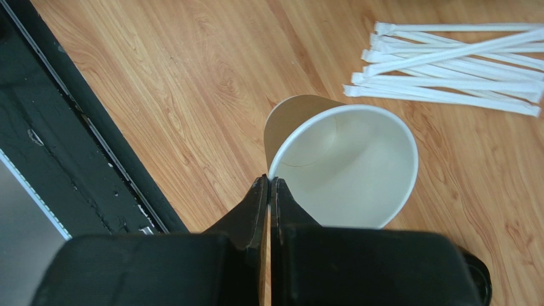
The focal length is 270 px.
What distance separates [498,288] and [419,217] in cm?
18.6

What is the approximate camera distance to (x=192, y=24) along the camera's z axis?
0.349 metres

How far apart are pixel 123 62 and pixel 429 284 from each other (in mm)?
413

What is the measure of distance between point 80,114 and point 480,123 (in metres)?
0.555

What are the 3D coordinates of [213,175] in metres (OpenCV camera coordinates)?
(-0.079, 0.034, 0.393)

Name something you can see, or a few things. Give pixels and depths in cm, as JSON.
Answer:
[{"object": "lidless tan paper cup", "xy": [344, 172], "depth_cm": 19.8}]

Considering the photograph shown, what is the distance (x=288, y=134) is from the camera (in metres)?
0.137

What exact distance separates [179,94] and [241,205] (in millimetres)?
305

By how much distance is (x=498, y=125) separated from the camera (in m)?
0.375

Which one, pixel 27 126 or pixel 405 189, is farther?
pixel 27 126

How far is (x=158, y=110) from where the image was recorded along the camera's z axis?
1.224ft

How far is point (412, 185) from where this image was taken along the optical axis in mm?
157

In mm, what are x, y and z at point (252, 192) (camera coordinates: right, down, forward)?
(-7, 17, 118)

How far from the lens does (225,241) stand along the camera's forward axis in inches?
1.56

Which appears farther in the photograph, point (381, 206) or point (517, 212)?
point (517, 212)

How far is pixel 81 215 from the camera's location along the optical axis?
15.77 inches

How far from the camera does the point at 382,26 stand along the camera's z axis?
0.341m

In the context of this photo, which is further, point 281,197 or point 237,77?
point 237,77
